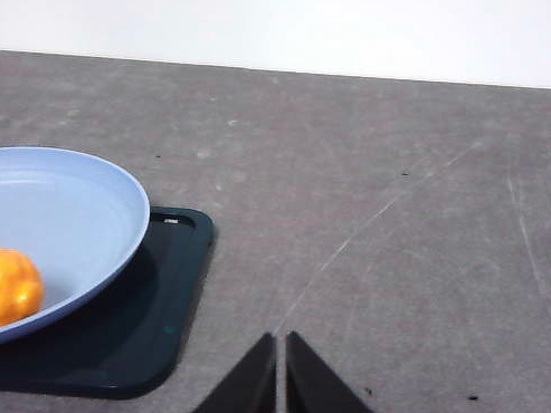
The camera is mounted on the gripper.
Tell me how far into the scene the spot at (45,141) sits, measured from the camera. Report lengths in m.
0.474 m
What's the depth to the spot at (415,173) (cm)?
45.8 cm
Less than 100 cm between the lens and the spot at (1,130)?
yes
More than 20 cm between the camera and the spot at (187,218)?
yes
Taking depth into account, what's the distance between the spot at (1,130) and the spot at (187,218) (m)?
0.245 m
